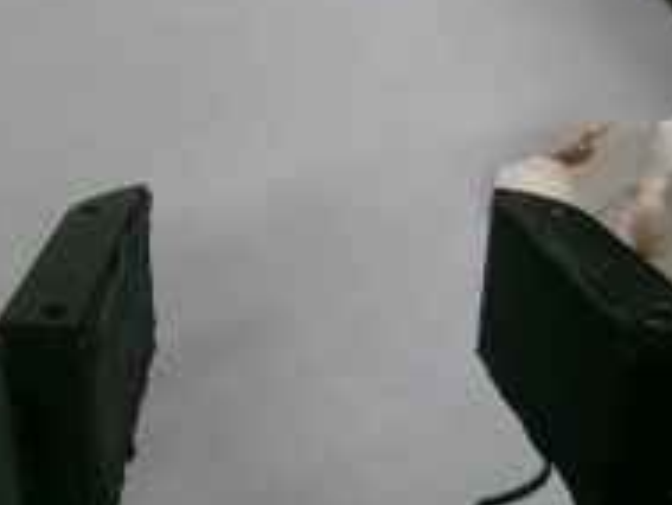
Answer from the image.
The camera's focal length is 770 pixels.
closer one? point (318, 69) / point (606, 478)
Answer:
point (606, 478)
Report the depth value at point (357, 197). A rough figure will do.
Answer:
around 154 millimetres
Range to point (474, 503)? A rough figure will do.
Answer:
around 140 millimetres
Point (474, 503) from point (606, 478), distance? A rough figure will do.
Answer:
around 68 millimetres
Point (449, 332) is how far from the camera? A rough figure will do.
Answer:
around 149 millimetres
